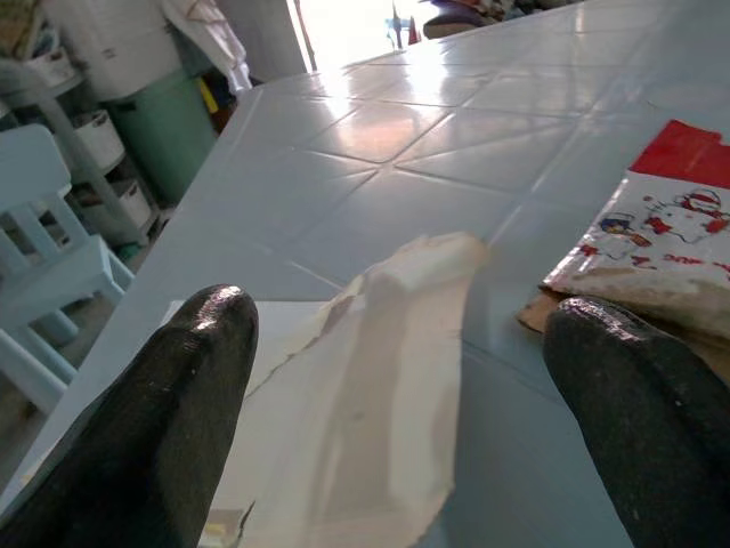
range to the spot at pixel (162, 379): 0.067 m
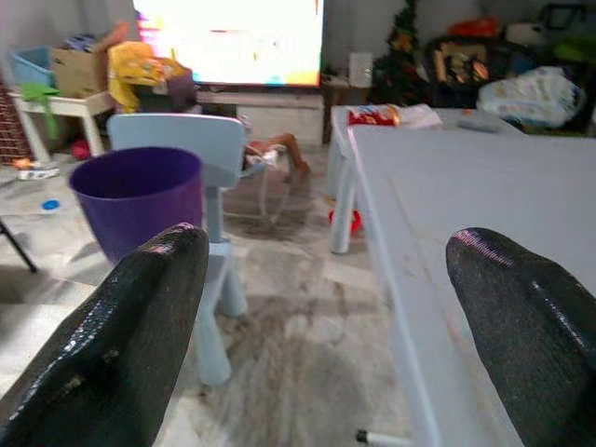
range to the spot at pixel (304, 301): 1.286 m
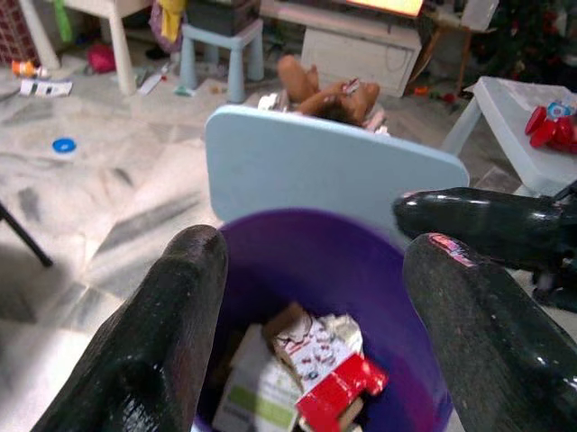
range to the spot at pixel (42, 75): 1.570 m
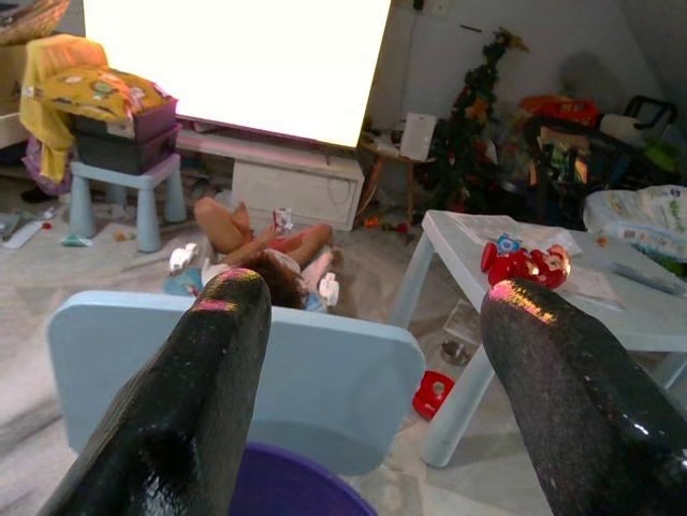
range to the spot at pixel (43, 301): 1.240 m
